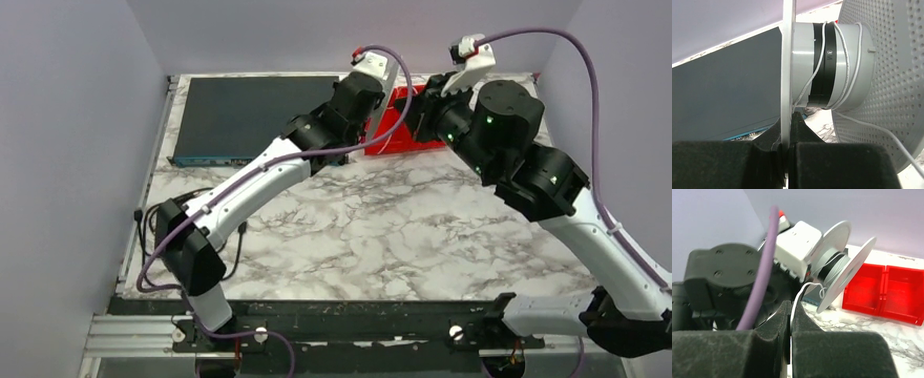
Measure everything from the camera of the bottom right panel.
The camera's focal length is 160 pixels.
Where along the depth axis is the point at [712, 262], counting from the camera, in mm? 135mm or so.
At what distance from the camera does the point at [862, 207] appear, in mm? I'd say 571mm.
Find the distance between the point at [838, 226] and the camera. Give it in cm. Maybe 29.0cm.
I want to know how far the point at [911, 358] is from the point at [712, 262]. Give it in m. 0.572m
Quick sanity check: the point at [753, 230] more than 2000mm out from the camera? nope
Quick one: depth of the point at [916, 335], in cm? The depth is 48.1cm.
